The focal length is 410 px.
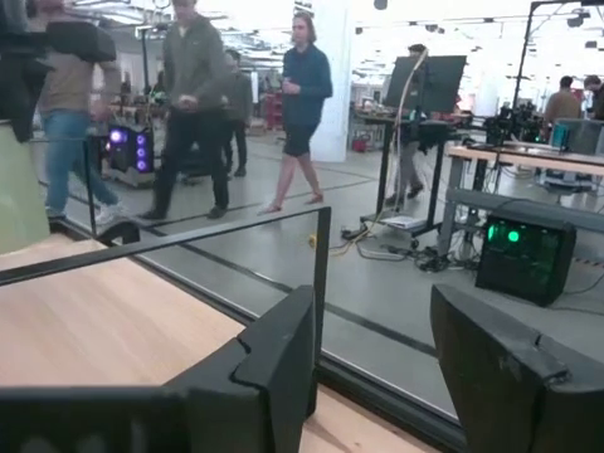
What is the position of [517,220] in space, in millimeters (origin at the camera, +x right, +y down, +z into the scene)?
(1300, -34, 2365)

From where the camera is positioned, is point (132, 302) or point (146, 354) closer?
point (146, 354)

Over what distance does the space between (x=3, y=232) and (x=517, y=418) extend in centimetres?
48.7

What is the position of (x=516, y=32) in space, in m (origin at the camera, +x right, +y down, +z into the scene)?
(2.123, -1.922, 3.877)

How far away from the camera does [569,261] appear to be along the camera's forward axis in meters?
2.351

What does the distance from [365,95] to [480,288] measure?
113.04 inches

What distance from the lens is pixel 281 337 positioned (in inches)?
2.96

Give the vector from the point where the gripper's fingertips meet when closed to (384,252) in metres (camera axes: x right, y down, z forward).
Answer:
(0.612, 0.177, 2.967)

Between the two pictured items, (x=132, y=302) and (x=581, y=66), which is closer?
(x=132, y=302)

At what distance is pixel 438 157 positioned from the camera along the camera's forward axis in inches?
124.18

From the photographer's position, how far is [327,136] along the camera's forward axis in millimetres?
4736

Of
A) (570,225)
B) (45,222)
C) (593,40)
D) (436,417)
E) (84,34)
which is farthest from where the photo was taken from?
(593,40)

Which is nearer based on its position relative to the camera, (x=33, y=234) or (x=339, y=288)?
(x=33, y=234)

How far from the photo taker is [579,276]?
269.9 cm

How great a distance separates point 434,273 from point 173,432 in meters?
2.854

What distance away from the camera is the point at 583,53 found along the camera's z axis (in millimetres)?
3505

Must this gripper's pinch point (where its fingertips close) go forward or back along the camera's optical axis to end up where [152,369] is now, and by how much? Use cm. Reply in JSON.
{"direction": "forward", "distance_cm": 21.1}

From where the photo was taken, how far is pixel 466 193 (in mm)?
2680

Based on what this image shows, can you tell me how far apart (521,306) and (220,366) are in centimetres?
260.4

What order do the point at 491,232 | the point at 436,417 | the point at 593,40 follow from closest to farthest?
the point at 436,417
the point at 491,232
the point at 593,40

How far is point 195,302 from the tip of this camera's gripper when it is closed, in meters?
0.343

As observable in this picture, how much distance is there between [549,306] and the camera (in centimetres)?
229.3

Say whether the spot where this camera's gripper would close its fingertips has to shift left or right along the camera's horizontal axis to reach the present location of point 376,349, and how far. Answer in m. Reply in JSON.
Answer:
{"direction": "right", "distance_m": 0.330}

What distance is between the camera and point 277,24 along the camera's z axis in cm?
462.1

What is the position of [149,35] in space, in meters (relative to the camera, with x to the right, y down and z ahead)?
(-1.445, -1.816, 4.013)

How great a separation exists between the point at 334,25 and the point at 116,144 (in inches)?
99.06

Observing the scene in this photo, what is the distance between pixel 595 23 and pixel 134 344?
452.7 centimetres
